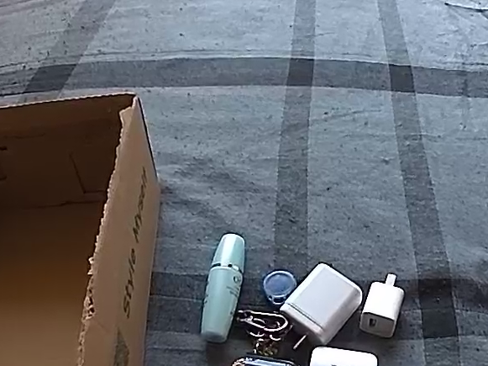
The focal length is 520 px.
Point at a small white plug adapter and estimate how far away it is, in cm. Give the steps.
Position in the image: (381, 310)
Edge pixels: (374, 335), (391, 274)
Size in the image = √((391 - 374)² + (335 - 274)²) = 63 px
True size ≈ 4.9 cm
Depth = focal length × true size / size in the image = 520 × 4.9 / 63 = 40.4 cm
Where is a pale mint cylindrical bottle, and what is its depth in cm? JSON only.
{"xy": [222, 287], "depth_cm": 38.3}
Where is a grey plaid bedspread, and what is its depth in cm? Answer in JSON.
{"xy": [371, 85], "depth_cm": 54.8}
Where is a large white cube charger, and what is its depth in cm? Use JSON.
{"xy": [325, 304], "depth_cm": 37.2}
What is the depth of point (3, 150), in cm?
40.0
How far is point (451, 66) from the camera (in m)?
0.57
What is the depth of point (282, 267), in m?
0.41
